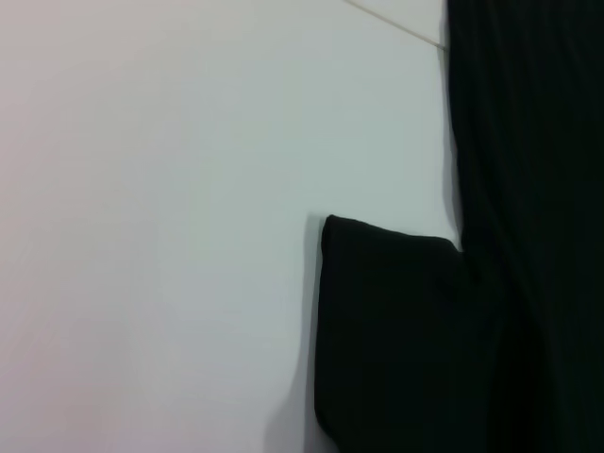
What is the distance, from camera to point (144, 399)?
0.608 ft

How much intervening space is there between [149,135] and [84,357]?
3.71 inches

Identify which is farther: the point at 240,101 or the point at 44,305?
the point at 240,101

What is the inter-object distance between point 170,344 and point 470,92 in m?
0.253

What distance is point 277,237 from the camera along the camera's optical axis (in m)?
0.241

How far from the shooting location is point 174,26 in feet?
0.885

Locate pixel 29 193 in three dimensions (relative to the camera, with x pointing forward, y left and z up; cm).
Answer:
(20.1, 9.2, 1.2)

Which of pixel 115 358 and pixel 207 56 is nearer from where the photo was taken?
pixel 115 358

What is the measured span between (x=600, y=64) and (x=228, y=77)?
1.092 feet

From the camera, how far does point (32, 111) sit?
0.217 metres

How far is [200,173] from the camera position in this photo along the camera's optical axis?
0.235 m

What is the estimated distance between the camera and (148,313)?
0.655ft

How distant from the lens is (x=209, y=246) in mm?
223

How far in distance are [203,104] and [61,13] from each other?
0.069 m

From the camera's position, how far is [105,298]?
7.69 inches

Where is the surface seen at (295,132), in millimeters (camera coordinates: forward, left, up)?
(272, 0, 46)

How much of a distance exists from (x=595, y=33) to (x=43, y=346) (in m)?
0.487

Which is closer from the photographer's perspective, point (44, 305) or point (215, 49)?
point (44, 305)

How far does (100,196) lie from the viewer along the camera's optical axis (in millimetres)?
212

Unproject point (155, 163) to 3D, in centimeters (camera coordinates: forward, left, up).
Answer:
(22.9, 5.6, 2.6)
